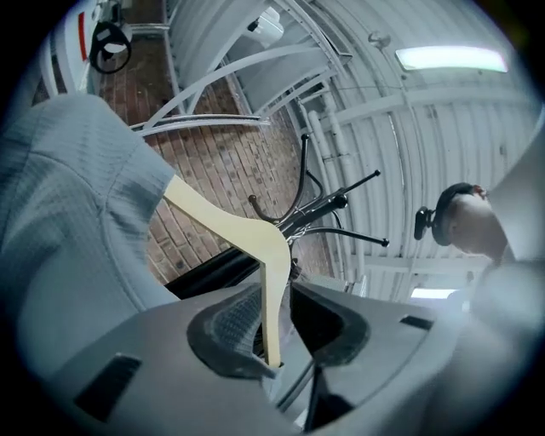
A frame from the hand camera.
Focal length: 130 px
Query: Camera distance of point (x=275, y=144)?
Result: Approximately 994 millimetres.
Query: Which is farther out, point (x=238, y=205) or point (x=294, y=173)?
Result: Point (x=294, y=173).
Query: Depth estimate for point (x=327, y=123), please.
Result: Approximately 1114 millimetres.
Query: Looking at this photo, what's the depth of point (x=283, y=212)?
Result: Approximately 1026 millimetres.
Query: What's the z-distance of point (x=280, y=203) from the camera?
Result: Approximately 1012 millimetres.
Query: please estimate depth for point (x=373, y=283)
Result: Approximately 1817 millimetres.
Query: Please compute the straight-line distance between point (x=238, y=205) and point (x=327, y=123).
Result: Approximately 1266 millimetres.
